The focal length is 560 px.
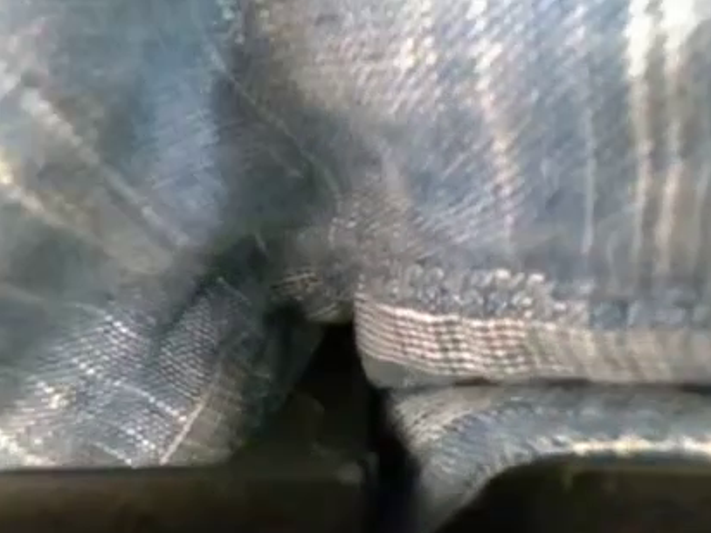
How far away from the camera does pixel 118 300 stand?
0.213 feet

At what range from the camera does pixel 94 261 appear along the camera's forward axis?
6.4cm

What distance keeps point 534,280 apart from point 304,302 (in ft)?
0.097

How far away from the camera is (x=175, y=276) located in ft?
0.218

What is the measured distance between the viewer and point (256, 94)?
0.065 meters

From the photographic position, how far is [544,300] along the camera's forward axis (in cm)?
6.3

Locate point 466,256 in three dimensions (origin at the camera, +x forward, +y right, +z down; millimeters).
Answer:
(66, 13, -1)

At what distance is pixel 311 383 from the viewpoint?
0.075 metres

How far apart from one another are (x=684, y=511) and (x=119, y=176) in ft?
0.197

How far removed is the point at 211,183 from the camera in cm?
6.6

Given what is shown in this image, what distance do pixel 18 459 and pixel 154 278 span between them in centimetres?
2.6

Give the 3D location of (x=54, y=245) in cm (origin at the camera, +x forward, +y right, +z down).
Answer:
(6.1, -3.4, -0.2)

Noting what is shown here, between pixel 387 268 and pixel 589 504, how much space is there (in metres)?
0.036

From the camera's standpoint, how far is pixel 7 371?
0.063 metres

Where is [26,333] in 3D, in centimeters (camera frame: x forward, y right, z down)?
(6.3, -3.8, 0.8)

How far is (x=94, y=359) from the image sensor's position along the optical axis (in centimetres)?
6.4
